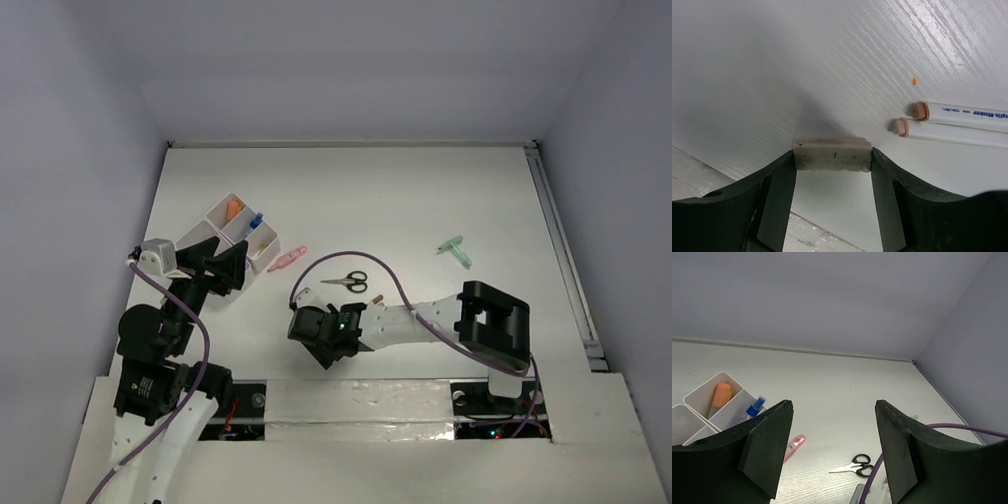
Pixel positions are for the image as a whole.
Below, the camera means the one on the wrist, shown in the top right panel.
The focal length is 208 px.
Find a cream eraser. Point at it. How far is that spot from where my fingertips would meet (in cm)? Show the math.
Where the fingertips would meet: pixel (833, 154), depth ~ 14.9 cm
Cream eraser: pixel (833, 153), depth ~ 13.9 cm
Forward = object depth - fingertip depth = 13.9 - 14.9 = -1.0 cm
Right of the fingertips ~ 0.0 cm
Down from the fingertips ~ -0.1 cm
Straight-line distance = sqrt(forward**2 + right**2 + down**2) = sqrt((-1.0)**2 + 0.0**2 + (-0.1)**2) = 1.0 cm
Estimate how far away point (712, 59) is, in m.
0.120
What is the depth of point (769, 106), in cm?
13.5
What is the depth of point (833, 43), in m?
0.122
